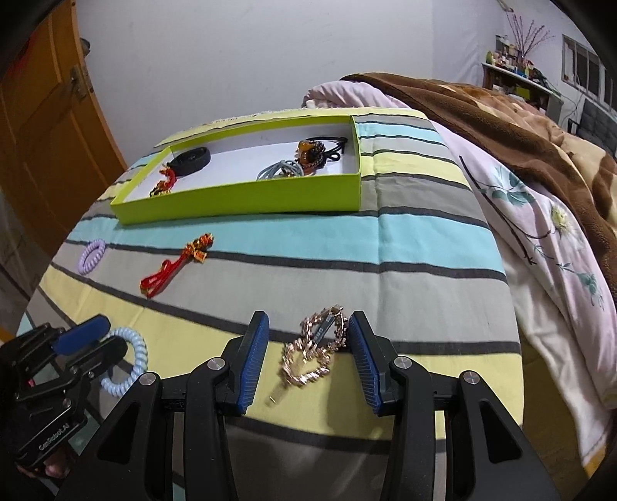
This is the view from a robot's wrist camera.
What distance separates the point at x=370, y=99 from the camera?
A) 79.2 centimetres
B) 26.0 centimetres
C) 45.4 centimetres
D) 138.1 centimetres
C
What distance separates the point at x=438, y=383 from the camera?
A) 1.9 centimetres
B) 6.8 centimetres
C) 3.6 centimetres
B
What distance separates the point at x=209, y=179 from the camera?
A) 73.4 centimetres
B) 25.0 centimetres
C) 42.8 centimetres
B
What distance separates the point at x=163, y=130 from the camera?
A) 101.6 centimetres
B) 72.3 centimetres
A
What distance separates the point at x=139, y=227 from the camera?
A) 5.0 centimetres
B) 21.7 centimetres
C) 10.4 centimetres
B
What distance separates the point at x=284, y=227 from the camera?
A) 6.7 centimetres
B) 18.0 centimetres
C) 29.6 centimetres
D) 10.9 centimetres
B
